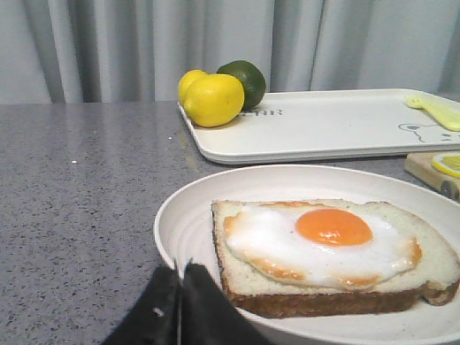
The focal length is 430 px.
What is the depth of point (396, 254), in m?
0.234
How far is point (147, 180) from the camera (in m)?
0.390
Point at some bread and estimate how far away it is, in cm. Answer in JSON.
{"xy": [252, 291], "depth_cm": 21.5}
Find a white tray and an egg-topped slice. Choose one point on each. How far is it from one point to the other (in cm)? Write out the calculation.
White tray: pixel (302, 126), depth ≈ 53.8 cm
Egg-topped slice: pixel (303, 243), depth ≈ 24.0 cm
Difference in the image plane ≈ 13.9 cm
Depth difference = 53.8 - 24.0 = 29.8 cm
Total distance = √(difference in the image plane² + depth difference²) = √(13.9² + 29.8²) = 32.9 cm
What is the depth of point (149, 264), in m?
0.268
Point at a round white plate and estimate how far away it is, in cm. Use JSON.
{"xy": [423, 331], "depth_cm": 20.7}
